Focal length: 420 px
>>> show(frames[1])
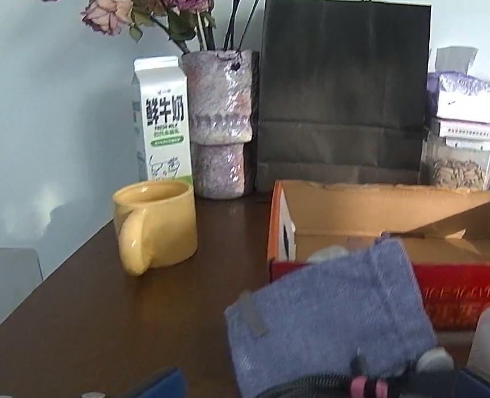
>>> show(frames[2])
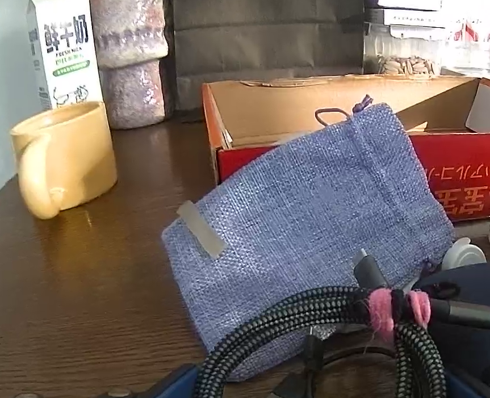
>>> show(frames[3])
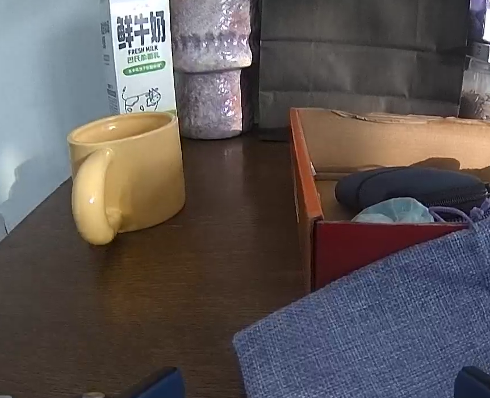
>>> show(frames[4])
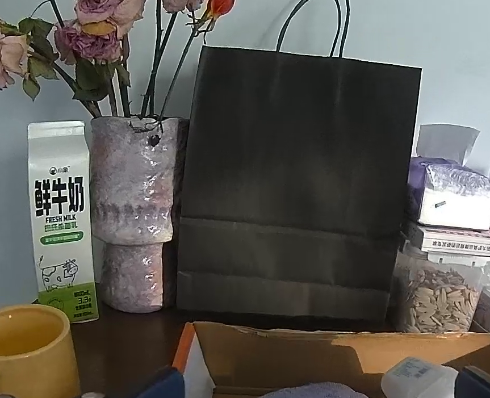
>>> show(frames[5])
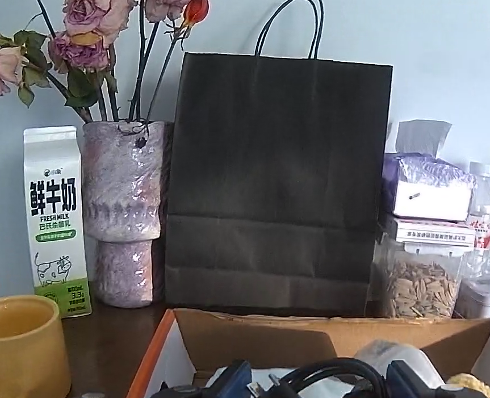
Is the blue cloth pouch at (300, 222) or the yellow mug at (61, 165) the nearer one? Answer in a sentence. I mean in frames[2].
The blue cloth pouch is nearer the lens.
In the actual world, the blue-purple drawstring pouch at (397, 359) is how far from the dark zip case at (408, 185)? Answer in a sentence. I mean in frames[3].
The distance is about 13 centimetres.
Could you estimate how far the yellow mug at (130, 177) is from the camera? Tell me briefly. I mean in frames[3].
31 centimetres, roughly.
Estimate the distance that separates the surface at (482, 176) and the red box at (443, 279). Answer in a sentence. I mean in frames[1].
The distance is about 39 centimetres.
